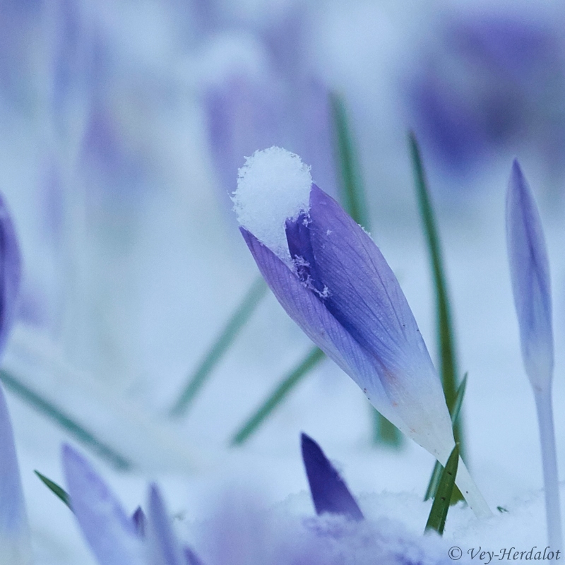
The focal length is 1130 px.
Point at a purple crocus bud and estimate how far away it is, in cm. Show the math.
Position in the image: (345, 297)
Edge pixels: (251, 157), (489, 510)
Size in the image = sqrt((489 - 251)^2 + (510 - 157)^2) = 426 px
Physical size: about 4.8 cm
Depth = focal length * physical size / size in the image = 1130 * 4.8 / 426 = 12.7 cm
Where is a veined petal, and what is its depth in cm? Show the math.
Position in the image: (379, 320)
Edge pixels: (313, 186), (445, 460)
Size in the image = sqrt((445 - 313)^2 + (460 - 186)^2) = 304 px
Physical size: about 3.4 cm
Depth = focal length * physical size / size in the image = 1130 * 3.4 / 304 = 12.6 cm
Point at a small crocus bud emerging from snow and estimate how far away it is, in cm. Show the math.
Position in the image: (534, 328)
Edge pixels: (517, 162), (557, 549)
Size in the image = sqrt((557 - 517)^2 + (549 - 162)^2) = 389 px
Physical size: about 4.7 cm
Depth = focal length * physical size / size in the image = 1130 * 4.7 / 389 = 13.7 cm
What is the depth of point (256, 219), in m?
0.125
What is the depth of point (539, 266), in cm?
13.5
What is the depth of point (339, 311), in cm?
12.7
